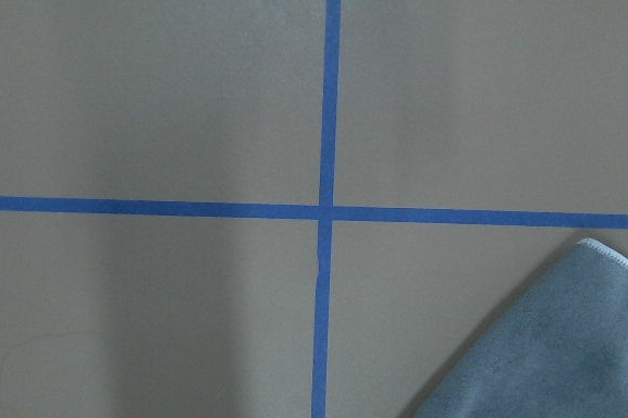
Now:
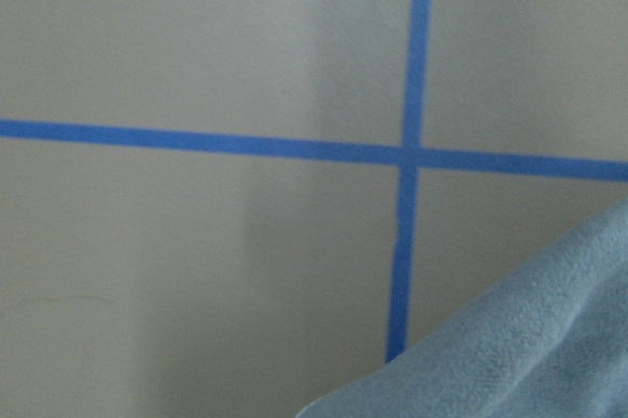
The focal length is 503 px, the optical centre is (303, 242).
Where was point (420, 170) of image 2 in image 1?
[334, 222]
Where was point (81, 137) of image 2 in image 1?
[67, 208]
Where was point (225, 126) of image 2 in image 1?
[183, 195]
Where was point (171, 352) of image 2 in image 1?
[154, 370]
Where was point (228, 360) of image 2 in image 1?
[198, 373]
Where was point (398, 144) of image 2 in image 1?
[316, 204]
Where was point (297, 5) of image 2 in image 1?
[233, 99]
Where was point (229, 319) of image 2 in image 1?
[197, 342]
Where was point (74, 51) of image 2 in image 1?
[55, 139]
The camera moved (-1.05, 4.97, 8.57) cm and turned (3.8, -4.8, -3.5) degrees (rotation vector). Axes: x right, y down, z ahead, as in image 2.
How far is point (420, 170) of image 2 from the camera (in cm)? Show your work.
Same point in image 1: (334, 222)
Lens distortion: small
Corrected for the turn = (334, 222) rotated by (-3.8, 4.8, 3.5) degrees = (377, 259)
Disparity in y = 259 - 170 = 89 px
Pixels from centre = 259 - 242 = 17 px
Depth = (focal length * move down - pixels from centre * move ahead) / disparity = (503 * 4.97 - 17 * 8.57) / 89 = (2499.91 - 145.69) / 89 = 2354.22 / 89 = 26.5 cm
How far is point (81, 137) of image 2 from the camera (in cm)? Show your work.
Same point in image 1: (67, 208)
Lens distortion: small
Corrected for the turn = (67, 208) rotated by (-3.8, 4.8, 3.5) degrees = (119, 229)
Disparity in y = 229 - 137 = 92 px
Pixels from centre = 229 - 242 = -13 px
Depth = (focal length * move down - pixels from centre * move ahead) / disparity = (503 * 4.97 - (-13) * 8.57) / 92 = (2499.91 - (-111.41)) / 92 = 2611.32 / 92 = 28.4 cm
